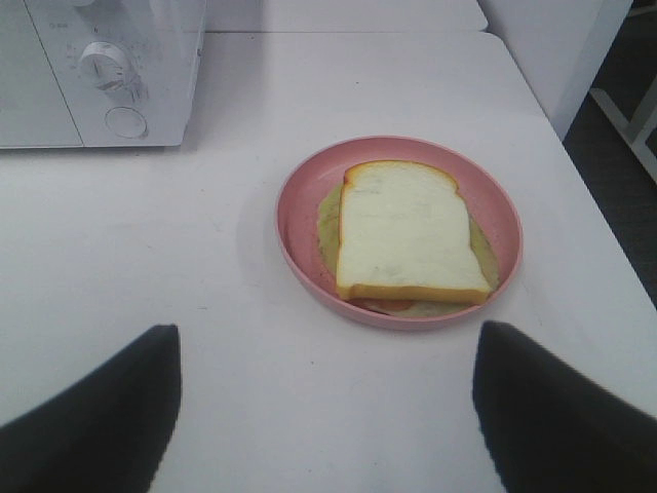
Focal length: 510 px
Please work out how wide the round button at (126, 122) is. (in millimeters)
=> 36mm.
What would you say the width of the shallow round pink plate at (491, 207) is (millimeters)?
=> 205mm.
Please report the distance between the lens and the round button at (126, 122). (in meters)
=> 0.48m.
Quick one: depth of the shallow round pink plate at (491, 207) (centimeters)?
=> 47cm.
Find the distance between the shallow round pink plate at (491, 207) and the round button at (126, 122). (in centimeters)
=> 34cm.
